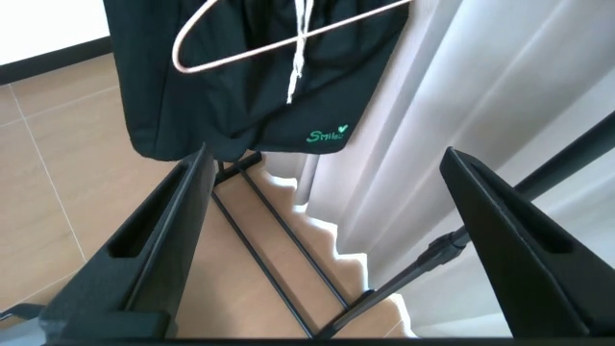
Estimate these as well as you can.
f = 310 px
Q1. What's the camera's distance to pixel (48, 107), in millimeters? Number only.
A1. 1470

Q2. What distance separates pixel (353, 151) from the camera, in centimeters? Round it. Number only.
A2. 88

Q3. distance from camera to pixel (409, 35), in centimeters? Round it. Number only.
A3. 52

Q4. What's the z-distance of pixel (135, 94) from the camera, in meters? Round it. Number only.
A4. 0.58

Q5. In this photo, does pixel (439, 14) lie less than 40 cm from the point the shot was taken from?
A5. nope

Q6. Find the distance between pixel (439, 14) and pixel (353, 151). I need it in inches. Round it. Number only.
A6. 18

